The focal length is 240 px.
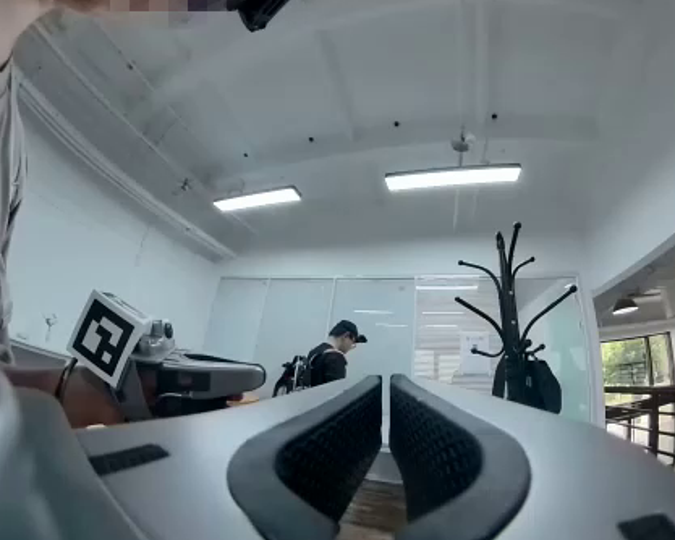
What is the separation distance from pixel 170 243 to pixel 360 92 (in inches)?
134.43

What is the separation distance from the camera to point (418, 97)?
2.09 metres

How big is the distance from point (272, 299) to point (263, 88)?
2.75m

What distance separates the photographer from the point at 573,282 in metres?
2.13

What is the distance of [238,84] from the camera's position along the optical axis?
2.31 m

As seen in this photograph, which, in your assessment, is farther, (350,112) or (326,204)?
(326,204)

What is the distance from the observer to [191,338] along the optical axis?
3730 millimetres

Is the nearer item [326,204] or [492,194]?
[492,194]

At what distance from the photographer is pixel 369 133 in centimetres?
264.3

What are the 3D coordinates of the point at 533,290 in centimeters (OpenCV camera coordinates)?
(238.4, 27.6, 239.8)

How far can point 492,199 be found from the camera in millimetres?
2824

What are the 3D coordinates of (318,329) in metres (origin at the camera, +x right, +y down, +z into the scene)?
(-0.265, 0.771, 3.205)

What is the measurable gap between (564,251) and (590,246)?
13.78 inches

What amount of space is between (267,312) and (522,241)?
144.42 inches

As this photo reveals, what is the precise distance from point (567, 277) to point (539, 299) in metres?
0.47

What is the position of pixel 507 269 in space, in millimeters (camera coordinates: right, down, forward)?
(515, 1, 630)

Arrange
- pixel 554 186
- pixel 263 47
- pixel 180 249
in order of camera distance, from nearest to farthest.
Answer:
pixel 263 47, pixel 554 186, pixel 180 249

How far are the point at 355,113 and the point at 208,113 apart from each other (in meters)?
1.87

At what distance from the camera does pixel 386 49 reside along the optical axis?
173.4cm

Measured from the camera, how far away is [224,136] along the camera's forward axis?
3.01m

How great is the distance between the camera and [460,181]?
1.86 m

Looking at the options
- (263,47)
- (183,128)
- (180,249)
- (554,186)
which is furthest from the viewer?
(180,249)

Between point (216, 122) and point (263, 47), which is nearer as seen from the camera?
point (263, 47)
